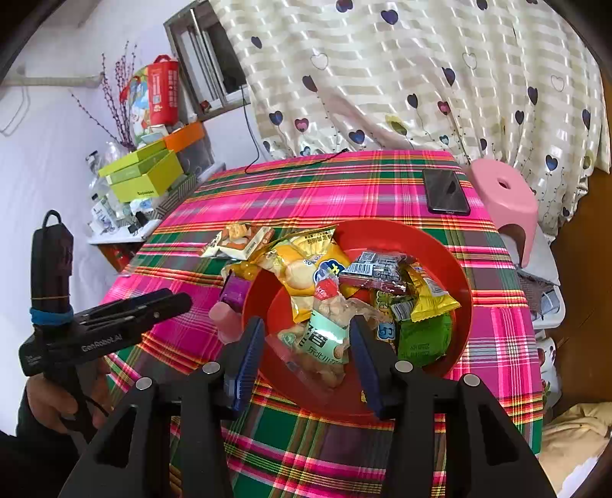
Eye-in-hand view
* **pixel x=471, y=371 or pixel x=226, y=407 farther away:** pixel x=471, y=371
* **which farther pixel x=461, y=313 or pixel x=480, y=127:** pixel x=480, y=127
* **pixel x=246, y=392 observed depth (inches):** 3.0
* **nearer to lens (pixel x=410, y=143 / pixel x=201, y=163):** pixel x=410, y=143
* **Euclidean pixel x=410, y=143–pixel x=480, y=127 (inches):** 10.0
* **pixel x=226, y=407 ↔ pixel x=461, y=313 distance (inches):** 8.0
